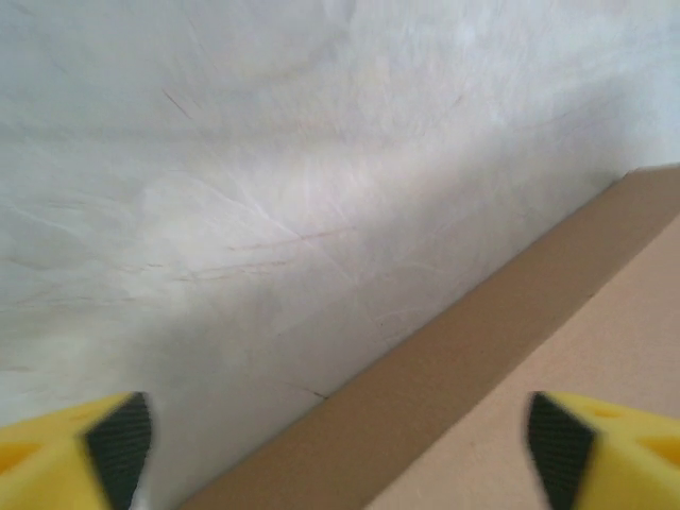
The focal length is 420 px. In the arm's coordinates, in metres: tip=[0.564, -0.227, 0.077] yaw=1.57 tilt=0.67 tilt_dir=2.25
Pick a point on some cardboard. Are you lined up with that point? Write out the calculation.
Cardboard: at (341, 456)
Going straight down, the gripper lands at: (255, 358)
Offset right in the image ≈ 0.011 m
Offset up in the image ≈ -0.020 m
Image right, in the arm's axes = (cos(yaw), sin(yaw)) = (cos(1.57), sin(1.57)) = (0.001, 1.000)
Image up, in the arm's axes = (-sin(yaw), cos(yaw)) = (-1.000, 0.001)
Move = offset right * image right + offset up * image up = 0.011 * (0.001, 1.000) + (-0.020) * (-1.000, 0.001) = (0.020, 0.011) m
Target = tip + move = (0.564, -0.227) + (0.020, 0.011) = (0.584, -0.216) m
Distance to move = sqrt(0.020^2 + 0.011^2) = 0.023 m
Lined up (within 0.02 m)? 0.023 >= 0.02, so no
